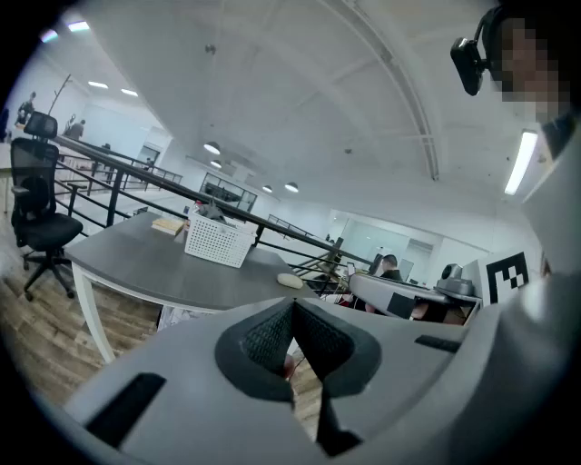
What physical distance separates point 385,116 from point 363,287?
3.275 m

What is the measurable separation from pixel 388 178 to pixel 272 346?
412.8 centimetres

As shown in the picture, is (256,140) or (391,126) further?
(256,140)

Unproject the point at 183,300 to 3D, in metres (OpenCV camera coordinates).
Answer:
(-0.341, 0.220, 0.342)

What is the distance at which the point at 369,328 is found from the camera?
0.060m

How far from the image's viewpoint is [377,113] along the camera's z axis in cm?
187.8

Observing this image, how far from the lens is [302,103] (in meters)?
2.438

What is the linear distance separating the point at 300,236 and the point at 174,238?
126.2cm

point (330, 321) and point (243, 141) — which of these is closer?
point (330, 321)

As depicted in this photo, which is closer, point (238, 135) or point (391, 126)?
point (391, 126)

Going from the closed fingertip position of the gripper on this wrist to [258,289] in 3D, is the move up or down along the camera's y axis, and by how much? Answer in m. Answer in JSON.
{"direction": "down", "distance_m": 0.228}

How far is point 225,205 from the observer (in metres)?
1.134

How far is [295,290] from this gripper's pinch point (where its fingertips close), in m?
0.733

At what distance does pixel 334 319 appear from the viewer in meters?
0.073

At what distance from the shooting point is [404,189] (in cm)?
272.0

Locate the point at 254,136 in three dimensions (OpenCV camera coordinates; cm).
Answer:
(-122.2, -312.9, 395.4)

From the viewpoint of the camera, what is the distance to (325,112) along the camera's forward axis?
2.432 meters

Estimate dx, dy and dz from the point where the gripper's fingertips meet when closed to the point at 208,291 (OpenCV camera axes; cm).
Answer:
(-31.5, 17.3, 32.8)

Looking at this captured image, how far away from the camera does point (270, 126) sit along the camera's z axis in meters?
3.402

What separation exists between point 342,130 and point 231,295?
12.037 feet

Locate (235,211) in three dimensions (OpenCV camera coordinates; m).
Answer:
(-0.505, -0.178, 1.183)

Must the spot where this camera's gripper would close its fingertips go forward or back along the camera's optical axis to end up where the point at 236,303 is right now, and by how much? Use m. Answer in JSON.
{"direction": "forward", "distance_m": 0.345}

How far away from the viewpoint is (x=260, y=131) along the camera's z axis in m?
3.657

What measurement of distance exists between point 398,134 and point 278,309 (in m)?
3.492

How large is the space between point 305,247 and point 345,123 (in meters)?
3.151

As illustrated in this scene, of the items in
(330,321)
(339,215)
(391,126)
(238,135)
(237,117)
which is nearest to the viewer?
(330,321)

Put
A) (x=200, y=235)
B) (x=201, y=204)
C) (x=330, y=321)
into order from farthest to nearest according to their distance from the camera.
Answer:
(x=201, y=204), (x=200, y=235), (x=330, y=321)
